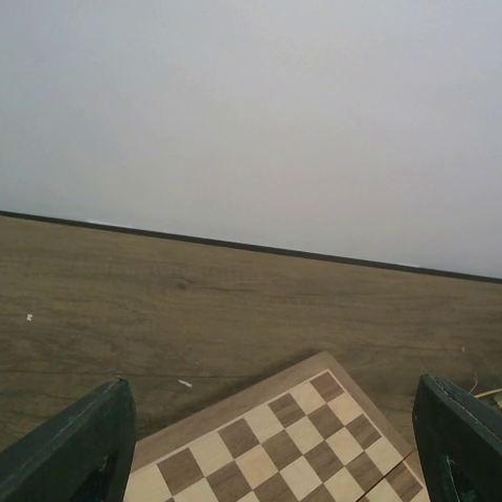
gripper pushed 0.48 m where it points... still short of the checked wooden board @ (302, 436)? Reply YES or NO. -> NO.
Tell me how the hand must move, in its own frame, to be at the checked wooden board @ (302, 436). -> It's 29 mm right, 263 mm down and 220 mm forward.
